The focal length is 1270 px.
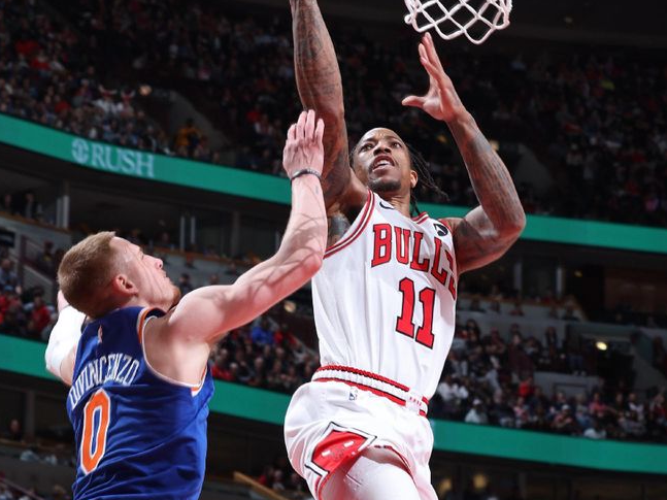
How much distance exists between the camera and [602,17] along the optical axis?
3705cm

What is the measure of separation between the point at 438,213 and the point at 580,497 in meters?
7.69

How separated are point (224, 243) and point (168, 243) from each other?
207 centimetres

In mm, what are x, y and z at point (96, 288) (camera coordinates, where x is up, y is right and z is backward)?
(-131, -811, -4354)

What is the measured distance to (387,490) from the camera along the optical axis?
203 inches

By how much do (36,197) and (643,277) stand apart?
1646 cm

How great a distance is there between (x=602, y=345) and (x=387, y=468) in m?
26.3

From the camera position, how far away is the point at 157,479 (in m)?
4.18

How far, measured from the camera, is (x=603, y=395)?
28.6m

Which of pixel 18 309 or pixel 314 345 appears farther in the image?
pixel 314 345

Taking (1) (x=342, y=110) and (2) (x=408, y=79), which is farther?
(2) (x=408, y=79)

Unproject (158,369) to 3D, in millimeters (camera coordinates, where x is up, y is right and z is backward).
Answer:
(-396, -580, -4209)

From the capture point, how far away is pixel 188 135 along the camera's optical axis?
1222 inches

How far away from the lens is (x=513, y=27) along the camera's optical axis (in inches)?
1493

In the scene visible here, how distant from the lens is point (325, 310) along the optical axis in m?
5.76

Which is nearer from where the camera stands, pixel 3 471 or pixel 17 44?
pixel 3 471

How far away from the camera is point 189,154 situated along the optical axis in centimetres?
3005

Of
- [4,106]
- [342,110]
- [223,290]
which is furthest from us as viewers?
[4,106]

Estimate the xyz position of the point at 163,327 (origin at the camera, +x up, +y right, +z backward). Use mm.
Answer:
(-257, -565, -4227)

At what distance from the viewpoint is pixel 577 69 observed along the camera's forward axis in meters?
37.0

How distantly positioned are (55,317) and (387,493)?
1860 cm

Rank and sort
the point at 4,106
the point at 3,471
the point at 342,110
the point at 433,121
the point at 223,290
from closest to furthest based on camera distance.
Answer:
1. the point at 223,290
2. the point at 342,110
3. the point at 3,471
4. the point at 4,106
5. the point at 433,121

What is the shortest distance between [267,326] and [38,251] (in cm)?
506
